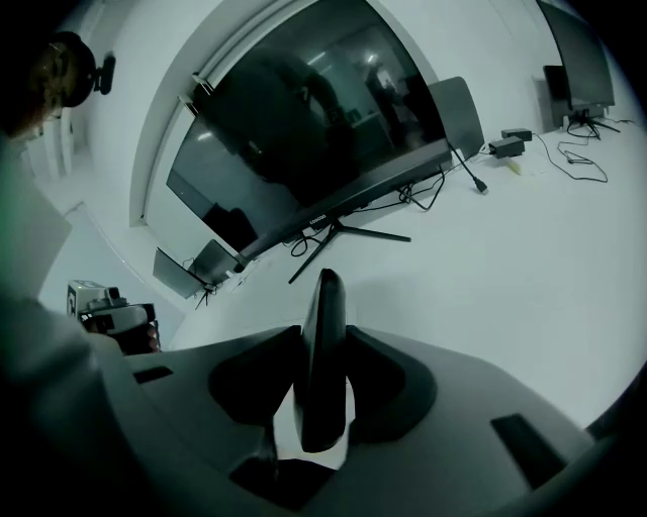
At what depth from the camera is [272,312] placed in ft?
1.236

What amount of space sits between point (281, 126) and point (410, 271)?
33.2 cm

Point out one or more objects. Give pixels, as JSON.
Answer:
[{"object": "mouse", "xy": [325, 302]}]

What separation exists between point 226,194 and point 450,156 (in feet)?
1.580

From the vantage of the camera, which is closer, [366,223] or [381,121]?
[381,121]

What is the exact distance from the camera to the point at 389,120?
7.46 inches

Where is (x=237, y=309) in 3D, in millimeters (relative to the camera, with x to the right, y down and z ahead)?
(-330, 204, 518)

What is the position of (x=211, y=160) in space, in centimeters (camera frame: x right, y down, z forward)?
(-24.3, -20.8, 25.5)

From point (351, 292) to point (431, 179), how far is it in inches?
16.10

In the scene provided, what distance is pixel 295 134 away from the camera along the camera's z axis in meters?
0.223

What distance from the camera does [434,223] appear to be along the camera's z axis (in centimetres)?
26.7

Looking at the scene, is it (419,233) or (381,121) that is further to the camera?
(419,233)

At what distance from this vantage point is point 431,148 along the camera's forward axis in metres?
0.207

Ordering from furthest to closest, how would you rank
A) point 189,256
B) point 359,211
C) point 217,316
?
point 189,256, point 217,316, point 359,211

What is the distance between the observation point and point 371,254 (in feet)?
1.037

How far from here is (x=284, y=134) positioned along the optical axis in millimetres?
223

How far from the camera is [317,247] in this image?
44.4 cm

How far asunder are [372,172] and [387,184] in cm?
4.0
